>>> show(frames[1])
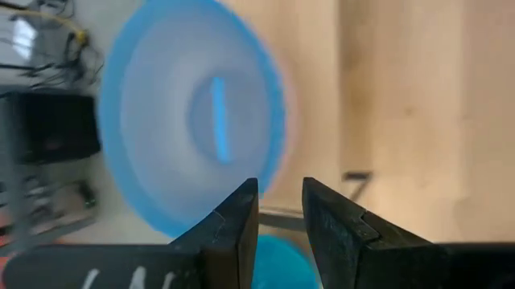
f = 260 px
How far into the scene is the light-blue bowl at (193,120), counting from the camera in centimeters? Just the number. 26.4
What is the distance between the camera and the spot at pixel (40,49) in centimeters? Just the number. 218.6
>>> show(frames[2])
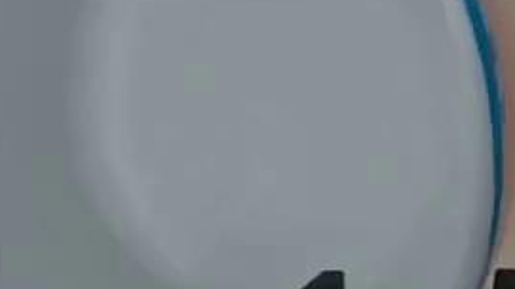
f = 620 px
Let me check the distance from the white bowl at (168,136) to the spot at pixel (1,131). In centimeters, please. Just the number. 5.1
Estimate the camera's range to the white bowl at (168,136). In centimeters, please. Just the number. 22.5
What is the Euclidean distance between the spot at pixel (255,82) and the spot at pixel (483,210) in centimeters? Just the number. 11.4
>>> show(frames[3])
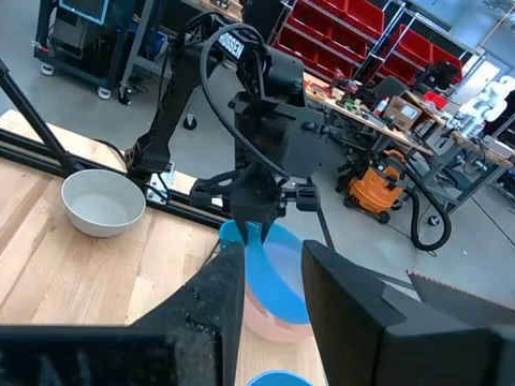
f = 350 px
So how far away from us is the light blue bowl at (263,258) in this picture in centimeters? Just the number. 55.3
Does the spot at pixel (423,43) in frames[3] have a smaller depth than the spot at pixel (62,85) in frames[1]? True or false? false
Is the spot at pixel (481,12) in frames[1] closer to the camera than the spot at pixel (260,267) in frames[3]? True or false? true
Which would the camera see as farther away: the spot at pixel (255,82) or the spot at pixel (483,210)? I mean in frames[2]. spot at pixel (255,82)
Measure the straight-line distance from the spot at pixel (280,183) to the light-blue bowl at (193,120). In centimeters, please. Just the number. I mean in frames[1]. 10.7
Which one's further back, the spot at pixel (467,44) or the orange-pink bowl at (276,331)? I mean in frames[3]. spot at pixel (467,44)
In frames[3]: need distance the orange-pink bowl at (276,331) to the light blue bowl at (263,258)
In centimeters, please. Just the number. 12.0
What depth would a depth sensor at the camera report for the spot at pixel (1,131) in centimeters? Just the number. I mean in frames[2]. 21.1
